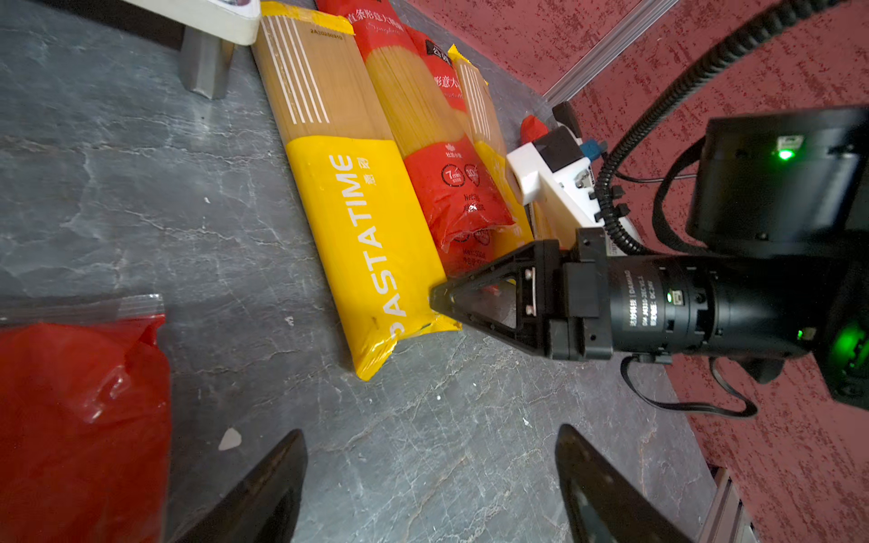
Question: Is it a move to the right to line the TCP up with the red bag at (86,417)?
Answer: No.

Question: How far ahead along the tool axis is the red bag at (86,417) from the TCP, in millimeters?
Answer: 8 mm.

